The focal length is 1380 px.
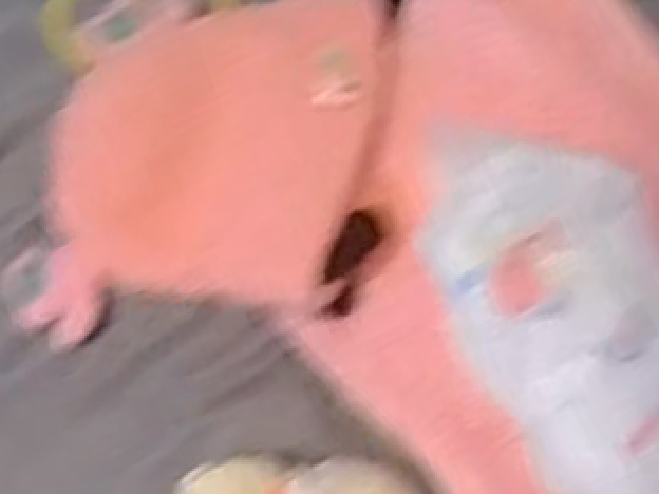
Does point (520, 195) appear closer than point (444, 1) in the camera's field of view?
Yes

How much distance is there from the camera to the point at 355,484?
590 mm

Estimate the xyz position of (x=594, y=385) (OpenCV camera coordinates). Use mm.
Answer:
(107, 56, 575)

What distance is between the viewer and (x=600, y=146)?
59.4 cm

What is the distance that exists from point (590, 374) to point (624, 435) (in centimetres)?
2.8

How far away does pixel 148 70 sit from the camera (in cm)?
63.7

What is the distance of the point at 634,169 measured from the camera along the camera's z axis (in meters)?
0.593

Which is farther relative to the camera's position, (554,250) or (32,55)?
(32,55)

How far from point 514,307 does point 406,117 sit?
0.329 feet

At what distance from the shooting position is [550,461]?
581mm

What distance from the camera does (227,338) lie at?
2.068 feet

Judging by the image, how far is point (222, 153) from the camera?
614mm

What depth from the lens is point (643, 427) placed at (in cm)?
57.3

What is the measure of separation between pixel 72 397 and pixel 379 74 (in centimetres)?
20.0

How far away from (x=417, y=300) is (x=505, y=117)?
8.9 centimetres

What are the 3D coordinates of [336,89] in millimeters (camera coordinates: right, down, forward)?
(3, -69, 607)

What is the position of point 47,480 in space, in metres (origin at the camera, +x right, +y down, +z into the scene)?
(-0.125, 0.103, 0.608)

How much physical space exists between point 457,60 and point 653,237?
11.6 cm

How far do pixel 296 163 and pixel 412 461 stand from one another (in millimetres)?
139

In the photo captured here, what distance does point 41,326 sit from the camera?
618 mm
